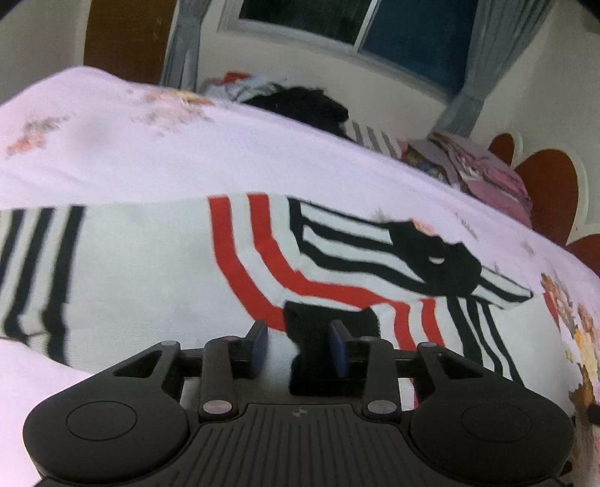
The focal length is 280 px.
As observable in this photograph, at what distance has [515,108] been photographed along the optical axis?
1.358m

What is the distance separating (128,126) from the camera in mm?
317

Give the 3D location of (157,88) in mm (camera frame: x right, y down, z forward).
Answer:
(-285, -340, 428)

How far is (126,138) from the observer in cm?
29.8

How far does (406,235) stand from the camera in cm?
32.0

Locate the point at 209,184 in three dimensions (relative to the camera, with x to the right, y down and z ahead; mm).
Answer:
(-98, -81, 285)

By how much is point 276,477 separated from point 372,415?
2.9 centimetres

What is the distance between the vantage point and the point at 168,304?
17.5cm

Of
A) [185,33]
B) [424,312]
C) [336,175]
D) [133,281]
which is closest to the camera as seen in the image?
[133,281]

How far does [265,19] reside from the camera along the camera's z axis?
1291 millimetres

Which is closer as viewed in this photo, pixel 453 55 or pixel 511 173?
pixel 511 173

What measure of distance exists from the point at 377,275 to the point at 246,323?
0.137m

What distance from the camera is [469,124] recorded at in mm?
1516

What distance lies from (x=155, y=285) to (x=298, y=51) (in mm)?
1798

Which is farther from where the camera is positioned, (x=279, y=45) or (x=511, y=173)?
(x=279, y=45)

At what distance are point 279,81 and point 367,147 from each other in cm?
56.3

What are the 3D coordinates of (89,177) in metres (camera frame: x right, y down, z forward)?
(-0.233, -0.091, 0.234)

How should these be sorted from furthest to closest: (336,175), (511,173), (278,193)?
(511,173) > (336,175) > (278,193)

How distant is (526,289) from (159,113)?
0.665 meters

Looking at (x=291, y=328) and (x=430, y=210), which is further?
(x=430, y=210)

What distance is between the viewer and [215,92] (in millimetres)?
1036

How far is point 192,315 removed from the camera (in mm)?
176

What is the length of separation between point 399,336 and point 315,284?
81 mm
